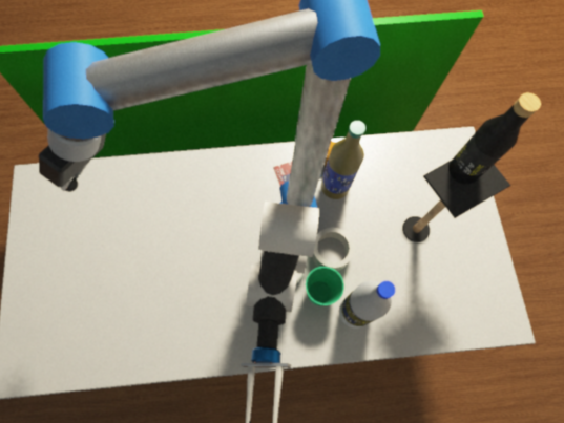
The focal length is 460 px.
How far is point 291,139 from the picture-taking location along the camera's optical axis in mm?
1710

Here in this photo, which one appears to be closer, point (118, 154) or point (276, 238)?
point (276, 238)

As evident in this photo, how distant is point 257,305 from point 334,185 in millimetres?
362

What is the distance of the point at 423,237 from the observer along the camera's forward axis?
3.830 ft

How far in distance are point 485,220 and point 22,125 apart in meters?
1.935

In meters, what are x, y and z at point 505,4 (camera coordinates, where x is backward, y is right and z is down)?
(-2.385, 1.133, -1.049)

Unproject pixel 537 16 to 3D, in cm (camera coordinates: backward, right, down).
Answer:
(-236.7, 127.9, -98.0)

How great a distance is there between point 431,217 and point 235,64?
692 millimetres

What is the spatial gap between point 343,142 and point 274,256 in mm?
313

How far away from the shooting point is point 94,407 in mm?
1680

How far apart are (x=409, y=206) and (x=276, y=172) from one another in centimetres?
35.1

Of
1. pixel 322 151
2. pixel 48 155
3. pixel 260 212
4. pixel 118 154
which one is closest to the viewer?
pixel 48 155

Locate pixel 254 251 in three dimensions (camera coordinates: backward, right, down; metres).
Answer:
(-1.146, -0.067, 0.099)

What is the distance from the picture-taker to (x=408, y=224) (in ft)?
3.864

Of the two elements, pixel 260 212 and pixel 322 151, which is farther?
pixel 260 212

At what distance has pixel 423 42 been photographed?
1.274m

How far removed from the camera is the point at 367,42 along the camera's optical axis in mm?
504

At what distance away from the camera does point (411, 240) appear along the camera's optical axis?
3.828ft

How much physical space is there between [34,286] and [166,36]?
0.691m

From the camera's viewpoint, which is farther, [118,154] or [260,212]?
[118,154]

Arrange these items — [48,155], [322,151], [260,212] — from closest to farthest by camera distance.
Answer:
1. [48,155]
2. [322,151]
3. [260,212]

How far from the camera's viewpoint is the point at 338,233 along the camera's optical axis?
1124mm

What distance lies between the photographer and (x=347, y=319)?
104.7 cm
